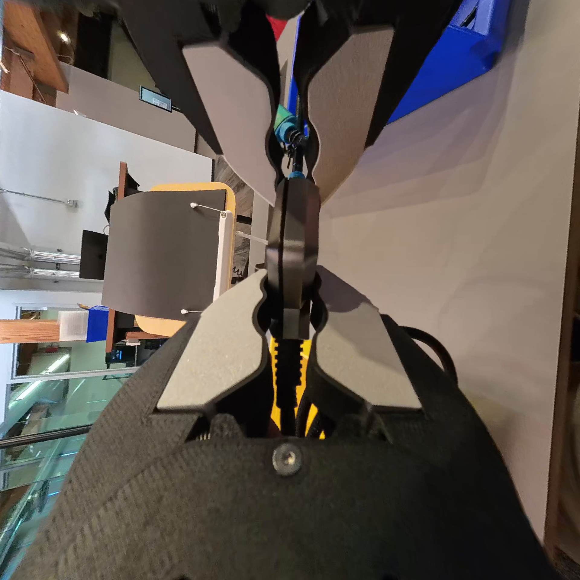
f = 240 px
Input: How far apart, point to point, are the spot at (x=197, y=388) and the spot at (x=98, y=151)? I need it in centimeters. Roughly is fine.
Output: about 531 centimeters
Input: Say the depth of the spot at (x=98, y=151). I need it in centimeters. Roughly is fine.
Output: about 384 centimeters
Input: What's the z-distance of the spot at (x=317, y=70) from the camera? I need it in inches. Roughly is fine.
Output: about 3 inches
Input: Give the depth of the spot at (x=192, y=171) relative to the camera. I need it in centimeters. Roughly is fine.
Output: about 454 centimeters
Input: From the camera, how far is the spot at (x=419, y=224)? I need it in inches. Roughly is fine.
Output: about 12 inches
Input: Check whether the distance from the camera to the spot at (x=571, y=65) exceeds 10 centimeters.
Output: yes
